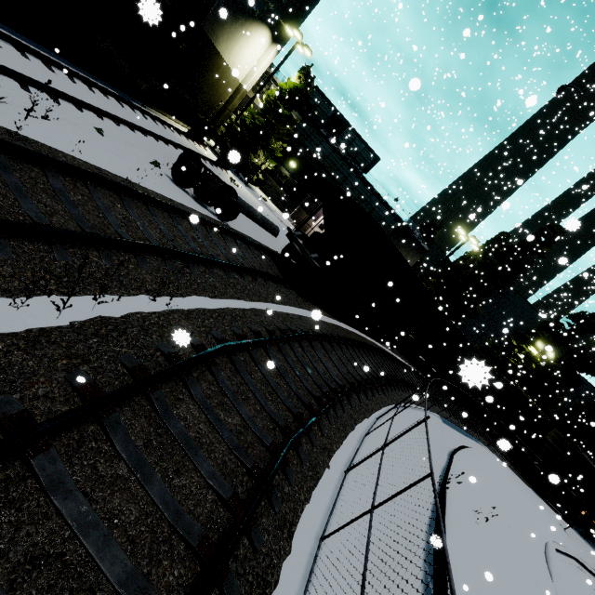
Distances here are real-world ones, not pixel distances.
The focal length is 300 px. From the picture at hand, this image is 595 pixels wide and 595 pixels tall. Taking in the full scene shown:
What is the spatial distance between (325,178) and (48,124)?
23576 mm

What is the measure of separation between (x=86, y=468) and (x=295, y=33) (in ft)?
87.7

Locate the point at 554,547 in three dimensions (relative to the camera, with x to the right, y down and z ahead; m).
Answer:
(13.66, 13.27, 15.81)

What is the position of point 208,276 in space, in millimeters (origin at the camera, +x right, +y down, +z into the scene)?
(-2293, -540, 7684)

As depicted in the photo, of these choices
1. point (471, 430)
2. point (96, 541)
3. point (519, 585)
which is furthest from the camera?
point (471, 430)

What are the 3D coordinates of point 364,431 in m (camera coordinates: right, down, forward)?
(1.93, 3.84, 8.50)

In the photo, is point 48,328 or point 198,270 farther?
point 198,270

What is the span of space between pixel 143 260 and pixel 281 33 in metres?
25.1

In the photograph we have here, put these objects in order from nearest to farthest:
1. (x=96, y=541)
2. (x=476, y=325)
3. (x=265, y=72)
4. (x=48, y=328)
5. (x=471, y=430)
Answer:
(x=96, y=541) → (x=48, y=328) → (x=471, y=430) → (x=265, y=72) → (x=476, y=325)

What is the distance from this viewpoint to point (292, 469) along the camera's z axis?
5066mm

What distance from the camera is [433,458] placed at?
11766 millimetres

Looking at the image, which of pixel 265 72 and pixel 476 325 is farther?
pixel 476 325

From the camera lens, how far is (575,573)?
16.5m

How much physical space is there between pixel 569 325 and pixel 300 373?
3669 cm

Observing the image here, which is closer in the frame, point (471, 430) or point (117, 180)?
point (117, 180)

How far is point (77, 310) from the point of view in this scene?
4.17 m

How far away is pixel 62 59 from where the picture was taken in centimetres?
1146

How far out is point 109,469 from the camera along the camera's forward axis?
3033 millimetres

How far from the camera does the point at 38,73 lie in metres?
8.52

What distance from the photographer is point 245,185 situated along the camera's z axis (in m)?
23.5

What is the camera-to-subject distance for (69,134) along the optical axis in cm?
761

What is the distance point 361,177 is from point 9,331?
93.2 ft

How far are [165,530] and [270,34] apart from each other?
1113 inches
